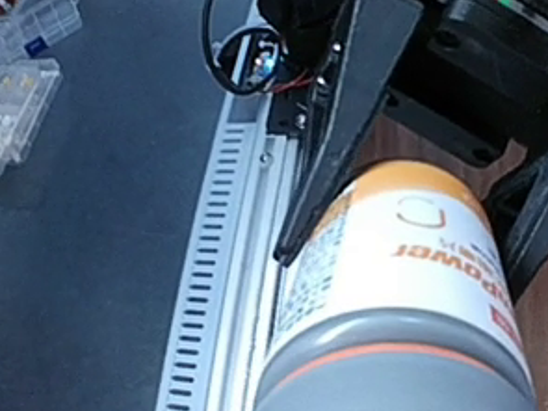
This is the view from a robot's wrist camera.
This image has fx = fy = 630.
Depth estimate for point x=77, y=212, please. No need to be exact.
Answer:
around 23 in
Depth estimate for point x=6, y=240, please. No need to be exact.
Answer:
around 23 in
Depth estimate for point x=344, y=365, please. No need to be exact.
Answer:
around 4 in
